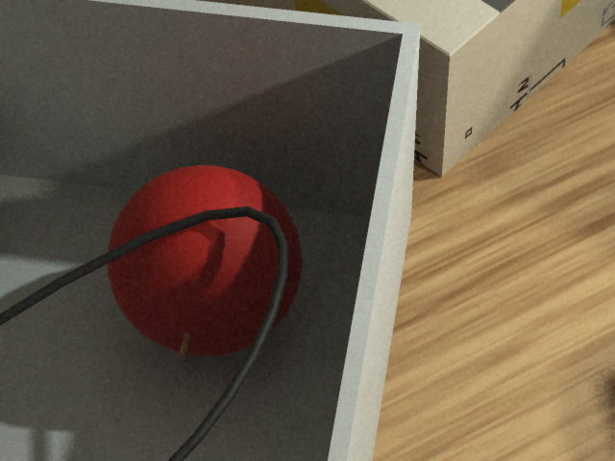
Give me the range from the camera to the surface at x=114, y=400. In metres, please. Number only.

0.769

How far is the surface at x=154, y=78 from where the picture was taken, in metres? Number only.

0.772

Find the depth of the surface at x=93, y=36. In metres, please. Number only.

0.758

